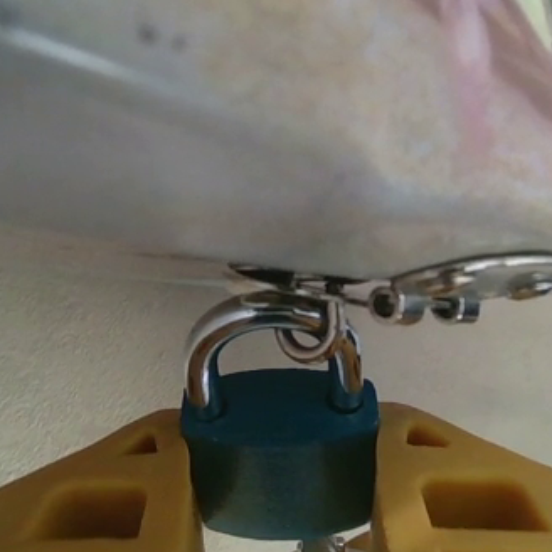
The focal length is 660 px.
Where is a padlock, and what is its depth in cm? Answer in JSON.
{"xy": [280, 440], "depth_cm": 7.8}
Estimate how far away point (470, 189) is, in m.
0.061
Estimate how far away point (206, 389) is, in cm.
8.1
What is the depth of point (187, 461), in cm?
7.7
